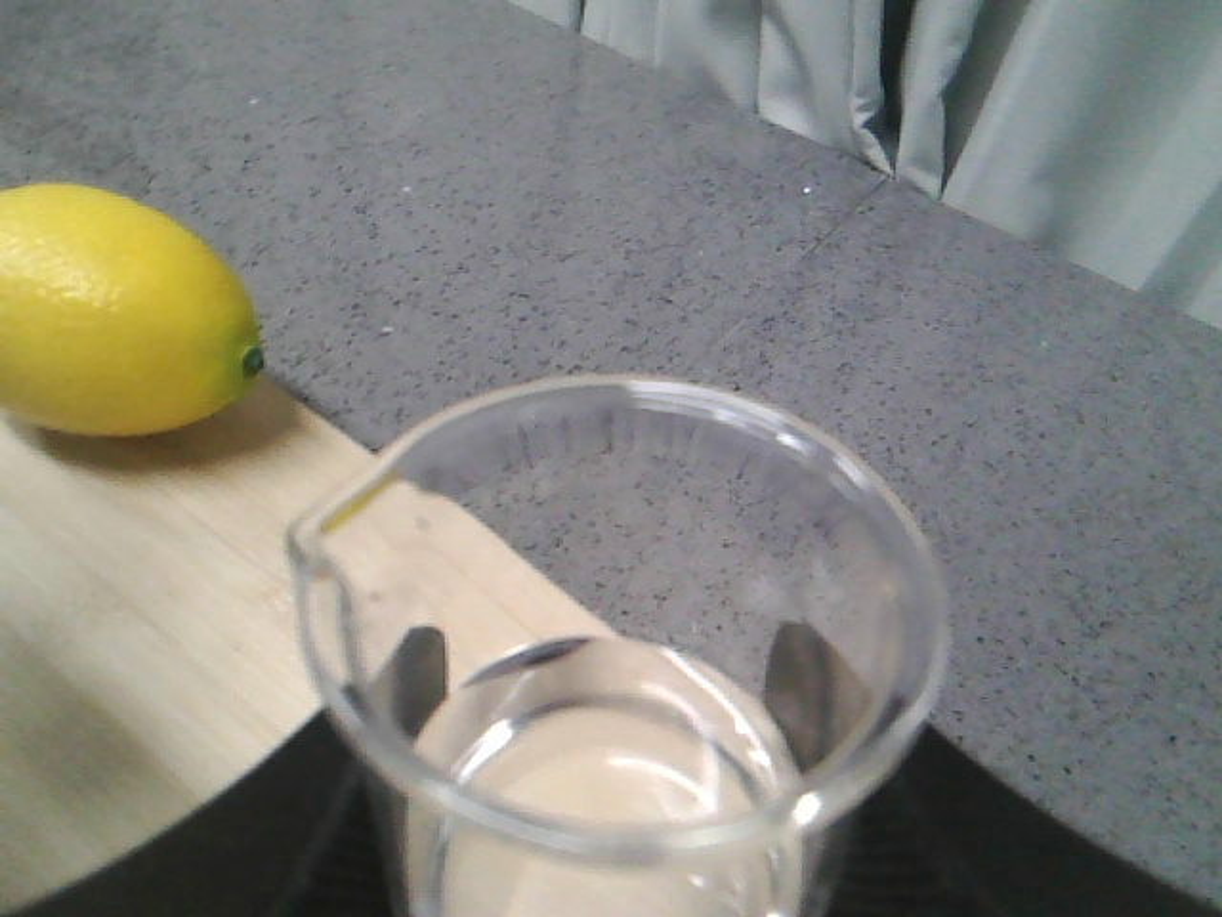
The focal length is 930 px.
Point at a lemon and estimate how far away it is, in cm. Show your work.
Position in the image: (128, 329)
Endpoints: (131, 199), (131, 434)
Span in the image = 434 − 199 = 235 px
True span ≈ 6.0 cm
Depth = focal length × true span / span in the image = 930 × 6.0 / 235 = 23.7 cm
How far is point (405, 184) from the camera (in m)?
0.41
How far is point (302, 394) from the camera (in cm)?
31.3
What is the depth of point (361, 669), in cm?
9.5
